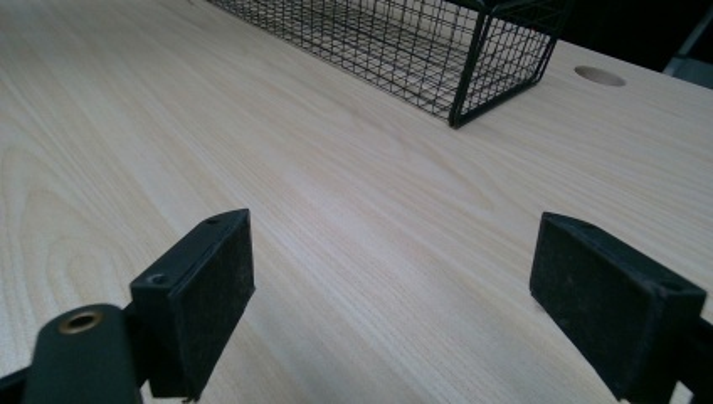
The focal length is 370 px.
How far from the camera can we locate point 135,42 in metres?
0.305

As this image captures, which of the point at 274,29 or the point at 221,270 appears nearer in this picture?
the point at 221,270

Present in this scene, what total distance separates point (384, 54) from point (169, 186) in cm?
24.1

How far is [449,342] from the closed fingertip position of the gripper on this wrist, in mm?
56

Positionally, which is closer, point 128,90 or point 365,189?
point 365,189

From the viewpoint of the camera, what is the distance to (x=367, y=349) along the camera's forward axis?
0.128 metres

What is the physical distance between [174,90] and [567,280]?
0.261m

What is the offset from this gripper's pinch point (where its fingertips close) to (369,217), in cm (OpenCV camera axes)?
(-0.2, 0.1, 6.6)

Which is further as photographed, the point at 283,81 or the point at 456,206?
the point at 283,81

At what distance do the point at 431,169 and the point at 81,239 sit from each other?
6.84 inches

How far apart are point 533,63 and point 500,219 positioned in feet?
0.774

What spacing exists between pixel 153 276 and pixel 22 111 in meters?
0.229

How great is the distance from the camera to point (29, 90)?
23.2cm

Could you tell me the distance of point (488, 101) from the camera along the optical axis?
0.917 ft

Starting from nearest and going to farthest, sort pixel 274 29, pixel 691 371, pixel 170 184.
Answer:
pixel 691 371 → pixel 170 184 → pixel 274 29

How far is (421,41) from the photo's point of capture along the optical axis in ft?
1.273

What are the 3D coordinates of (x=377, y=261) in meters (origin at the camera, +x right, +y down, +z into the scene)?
(0.009, 0.026, 0.158)

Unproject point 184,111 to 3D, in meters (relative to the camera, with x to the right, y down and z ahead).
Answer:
(-0.110, -0.057, 0.233)

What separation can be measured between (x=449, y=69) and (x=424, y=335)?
26.2 cm

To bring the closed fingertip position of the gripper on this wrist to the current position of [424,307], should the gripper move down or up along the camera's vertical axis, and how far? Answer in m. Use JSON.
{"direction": "down", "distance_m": 0.035}

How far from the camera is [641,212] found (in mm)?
204

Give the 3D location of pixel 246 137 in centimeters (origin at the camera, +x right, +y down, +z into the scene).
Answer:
(-6.6, -3.9, 21.9)

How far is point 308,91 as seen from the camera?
0.272 m

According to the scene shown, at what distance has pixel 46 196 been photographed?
0.166 metres

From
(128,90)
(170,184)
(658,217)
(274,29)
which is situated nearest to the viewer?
(170,184)

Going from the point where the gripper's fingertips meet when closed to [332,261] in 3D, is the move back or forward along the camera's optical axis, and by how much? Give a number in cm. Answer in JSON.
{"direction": "forward", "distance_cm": 4.3}

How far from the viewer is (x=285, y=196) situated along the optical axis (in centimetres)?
18.3
